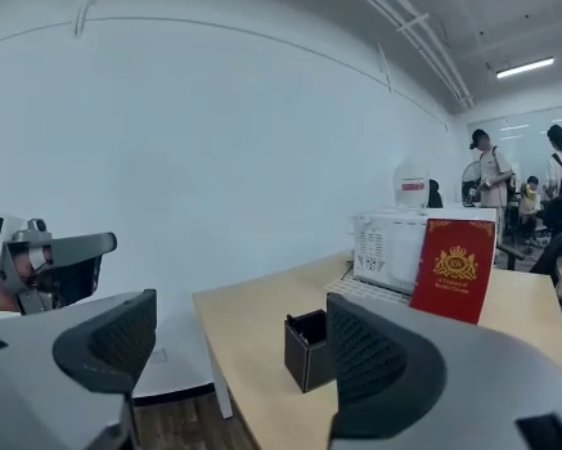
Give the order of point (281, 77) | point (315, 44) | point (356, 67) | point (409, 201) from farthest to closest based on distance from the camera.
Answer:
point (409, 201) > point (356, 67) > point (315, 44) > point (281, 77)

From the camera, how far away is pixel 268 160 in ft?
3.260

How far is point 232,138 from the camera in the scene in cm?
86.7

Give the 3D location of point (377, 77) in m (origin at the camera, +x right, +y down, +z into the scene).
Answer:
(1.040, -1.393, 1.591)

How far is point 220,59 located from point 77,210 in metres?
1.028

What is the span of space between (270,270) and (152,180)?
75.9 centimetres

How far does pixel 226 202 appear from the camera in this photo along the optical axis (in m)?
0.894

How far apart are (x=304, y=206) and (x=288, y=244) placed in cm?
24.2

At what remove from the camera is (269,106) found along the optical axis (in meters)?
0.963

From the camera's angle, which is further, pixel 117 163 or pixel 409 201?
pixel 409 201

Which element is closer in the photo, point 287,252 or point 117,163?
point 117,163

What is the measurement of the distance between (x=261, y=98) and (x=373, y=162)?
1.070 m

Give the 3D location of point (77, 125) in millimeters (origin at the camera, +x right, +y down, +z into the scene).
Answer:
(-828, -403, 458)

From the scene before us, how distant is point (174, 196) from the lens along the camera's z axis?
0.751 m

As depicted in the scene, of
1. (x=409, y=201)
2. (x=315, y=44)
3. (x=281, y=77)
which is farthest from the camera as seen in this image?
(x=409, y=201)

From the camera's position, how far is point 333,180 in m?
1.282

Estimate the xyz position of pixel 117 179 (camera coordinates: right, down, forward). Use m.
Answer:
(-0.666, -0.176, 0.603)

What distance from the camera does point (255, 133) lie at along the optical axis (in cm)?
93.4

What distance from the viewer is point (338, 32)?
128.8cm

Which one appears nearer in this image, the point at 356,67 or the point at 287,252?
the point at 287,252

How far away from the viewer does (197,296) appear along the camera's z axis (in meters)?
0.697

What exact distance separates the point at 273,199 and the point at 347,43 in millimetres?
1686

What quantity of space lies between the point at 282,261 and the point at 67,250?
1.025 meters
